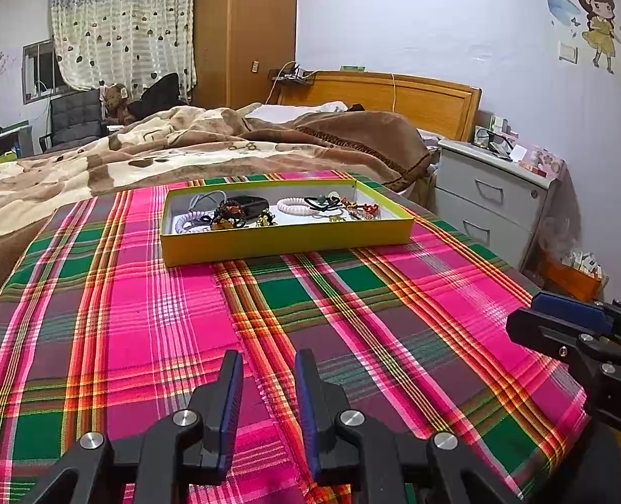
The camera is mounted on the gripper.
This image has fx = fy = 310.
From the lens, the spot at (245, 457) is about 5.1 in away.
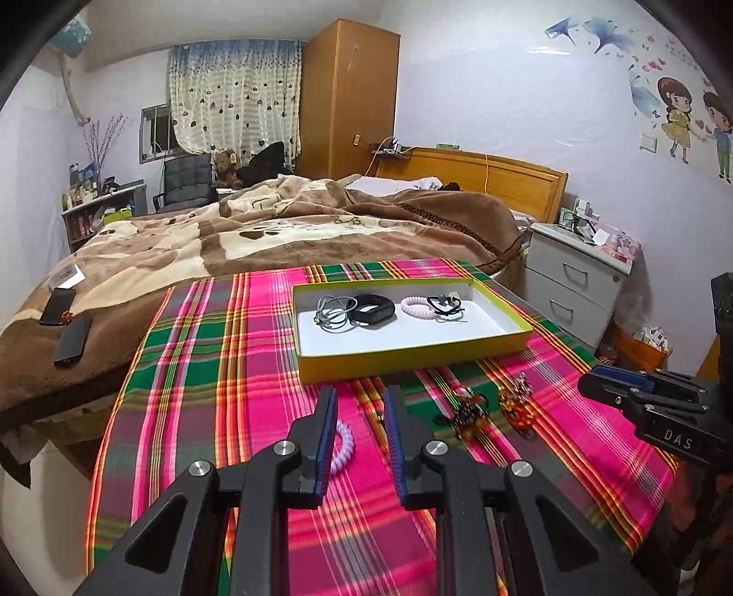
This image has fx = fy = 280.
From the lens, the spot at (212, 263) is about 24.8 in away.
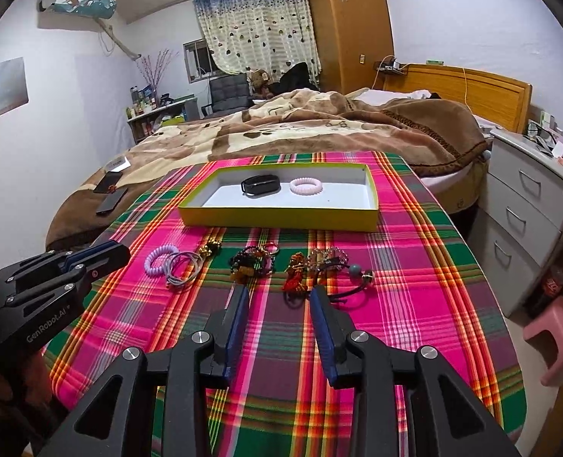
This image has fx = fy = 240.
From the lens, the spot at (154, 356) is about 2.6 in away.
